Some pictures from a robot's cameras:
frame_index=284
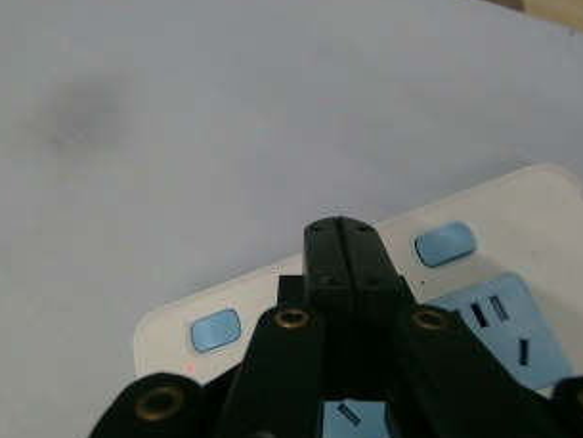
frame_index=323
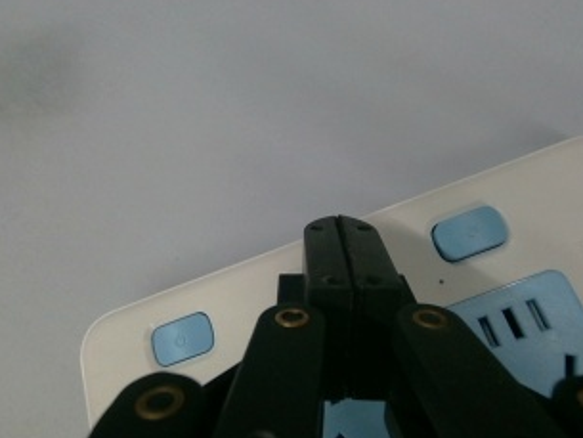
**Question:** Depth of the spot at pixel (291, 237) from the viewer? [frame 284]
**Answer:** 18.1 cm.

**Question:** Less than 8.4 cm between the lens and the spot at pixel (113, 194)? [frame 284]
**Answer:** No.

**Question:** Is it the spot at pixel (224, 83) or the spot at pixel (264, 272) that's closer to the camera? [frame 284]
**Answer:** The spot at pixel (264, 272).

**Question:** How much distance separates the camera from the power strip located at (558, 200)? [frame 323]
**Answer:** 11.1 cm.

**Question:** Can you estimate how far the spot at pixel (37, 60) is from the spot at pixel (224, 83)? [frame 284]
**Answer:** 13.3 cm.

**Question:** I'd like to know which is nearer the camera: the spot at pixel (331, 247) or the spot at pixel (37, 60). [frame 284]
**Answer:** The spot at pixel (331, 247).

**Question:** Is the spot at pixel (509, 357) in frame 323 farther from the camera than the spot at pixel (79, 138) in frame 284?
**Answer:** No.

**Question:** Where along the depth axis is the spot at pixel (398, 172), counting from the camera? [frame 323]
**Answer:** 14.7 cm.

